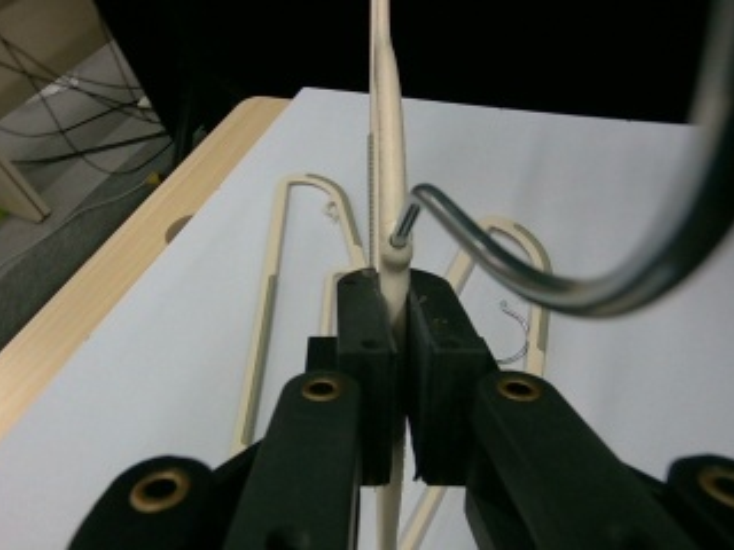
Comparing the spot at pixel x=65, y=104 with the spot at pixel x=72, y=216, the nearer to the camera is the spot at pixel x=72, y=216.
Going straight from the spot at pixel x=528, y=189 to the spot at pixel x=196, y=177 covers 0.371 meters.
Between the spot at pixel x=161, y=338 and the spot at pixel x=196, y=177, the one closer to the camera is the spot at pixel x=161, y=338.
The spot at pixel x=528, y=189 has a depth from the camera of 0.458 meters.
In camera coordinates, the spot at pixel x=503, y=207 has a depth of 0.450 meters.
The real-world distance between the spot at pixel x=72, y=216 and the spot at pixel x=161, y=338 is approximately 1.480 meters.
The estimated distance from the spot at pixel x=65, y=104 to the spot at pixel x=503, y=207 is 2.323 meters.
